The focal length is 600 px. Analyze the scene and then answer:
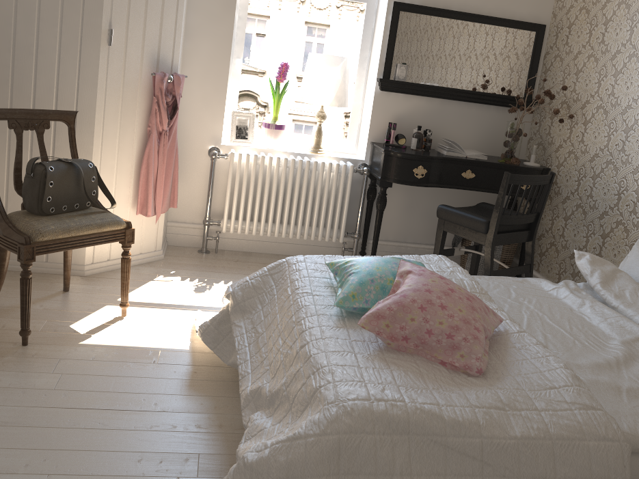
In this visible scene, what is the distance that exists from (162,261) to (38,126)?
3.81 ft

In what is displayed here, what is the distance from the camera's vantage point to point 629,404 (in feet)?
5.43

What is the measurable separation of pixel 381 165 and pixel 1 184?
83.1 inches

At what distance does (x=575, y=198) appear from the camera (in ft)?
11.7

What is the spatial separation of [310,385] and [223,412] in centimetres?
80

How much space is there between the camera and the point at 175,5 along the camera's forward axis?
3.23m

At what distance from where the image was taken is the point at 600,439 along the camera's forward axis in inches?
56.4

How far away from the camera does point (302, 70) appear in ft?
13.1

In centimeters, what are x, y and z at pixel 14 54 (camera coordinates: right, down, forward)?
(-152, -92, 290)

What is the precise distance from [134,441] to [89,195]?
1.18m

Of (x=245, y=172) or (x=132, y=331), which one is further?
(x=245, y=172)

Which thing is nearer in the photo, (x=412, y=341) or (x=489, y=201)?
(x=412, y=341)

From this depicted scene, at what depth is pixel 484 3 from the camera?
12.5ft

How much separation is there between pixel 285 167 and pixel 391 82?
2.88 ft

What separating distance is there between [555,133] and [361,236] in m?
1.42

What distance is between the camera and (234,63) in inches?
154

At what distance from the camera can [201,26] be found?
358cm

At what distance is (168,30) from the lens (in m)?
3.24

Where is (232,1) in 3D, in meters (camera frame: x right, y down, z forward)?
(-0.54, -1.46, 3.57)

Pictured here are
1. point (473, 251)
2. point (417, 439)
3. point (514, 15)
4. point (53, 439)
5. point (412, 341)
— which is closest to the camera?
point (417, 439)

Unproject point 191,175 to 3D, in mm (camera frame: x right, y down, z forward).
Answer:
(-820, -412, 3843)

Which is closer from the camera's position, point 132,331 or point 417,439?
point 417,439

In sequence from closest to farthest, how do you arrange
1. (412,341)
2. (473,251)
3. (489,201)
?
(412,341), (473,251), (489,201)
